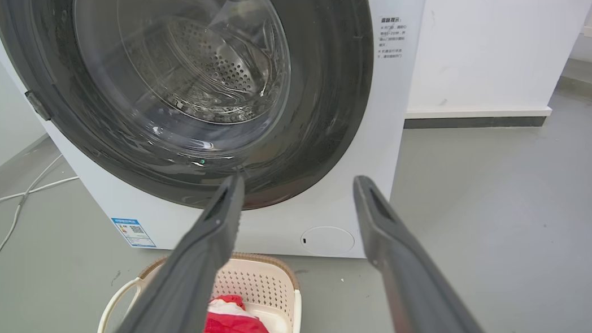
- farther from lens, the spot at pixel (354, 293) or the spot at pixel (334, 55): the spot at pixel (354, 293)
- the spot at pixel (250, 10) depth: 353 millimeters
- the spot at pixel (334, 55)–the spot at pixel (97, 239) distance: 864 millimeters
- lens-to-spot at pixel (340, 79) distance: 331 millimeters
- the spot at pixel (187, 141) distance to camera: 481 millimeters
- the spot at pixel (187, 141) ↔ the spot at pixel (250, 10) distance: 239 millimeters
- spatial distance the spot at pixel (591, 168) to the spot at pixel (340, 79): 994 millimeters
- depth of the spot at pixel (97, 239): 801 millimeters
